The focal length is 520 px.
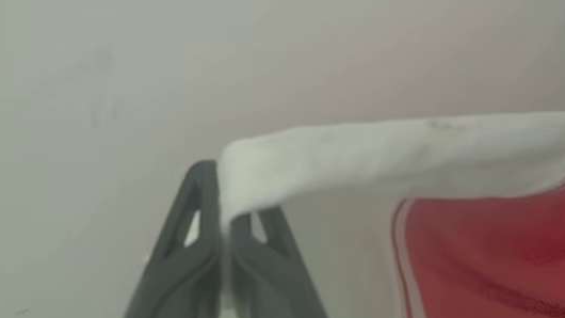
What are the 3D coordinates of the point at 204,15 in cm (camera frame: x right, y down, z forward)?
(-4.4, -8.0, 28.5)

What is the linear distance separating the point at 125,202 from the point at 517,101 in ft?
0.92

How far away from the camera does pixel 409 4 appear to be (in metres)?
0.32

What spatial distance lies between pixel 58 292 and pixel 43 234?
4.6 centimetres

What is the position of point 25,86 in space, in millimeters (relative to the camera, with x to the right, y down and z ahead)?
(-139, -39, 271)

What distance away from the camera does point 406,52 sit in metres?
0.33

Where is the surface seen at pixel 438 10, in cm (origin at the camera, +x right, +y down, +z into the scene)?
(9.7, -9.3, 32.8)

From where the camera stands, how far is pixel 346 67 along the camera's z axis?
0.33 metres

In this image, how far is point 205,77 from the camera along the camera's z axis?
0.986 feet

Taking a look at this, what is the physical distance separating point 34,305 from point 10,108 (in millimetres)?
136

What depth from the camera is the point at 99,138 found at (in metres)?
0.30

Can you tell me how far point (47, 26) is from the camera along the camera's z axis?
0.26 meters

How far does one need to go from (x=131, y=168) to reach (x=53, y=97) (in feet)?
0.20

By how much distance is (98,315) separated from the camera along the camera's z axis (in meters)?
0.35

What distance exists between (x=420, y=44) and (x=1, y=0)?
244mm

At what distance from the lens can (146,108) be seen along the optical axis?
0.30 m

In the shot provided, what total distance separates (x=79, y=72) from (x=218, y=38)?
0.08 metres

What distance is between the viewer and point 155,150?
12.21 inches
